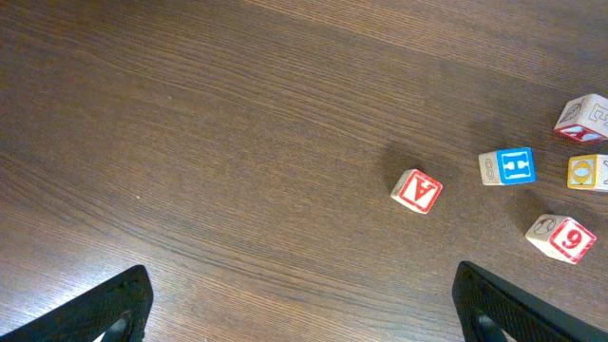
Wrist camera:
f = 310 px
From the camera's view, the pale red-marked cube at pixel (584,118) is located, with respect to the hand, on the right.
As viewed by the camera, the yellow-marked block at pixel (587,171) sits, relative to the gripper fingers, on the right.
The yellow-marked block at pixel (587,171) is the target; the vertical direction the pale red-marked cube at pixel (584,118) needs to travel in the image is down.
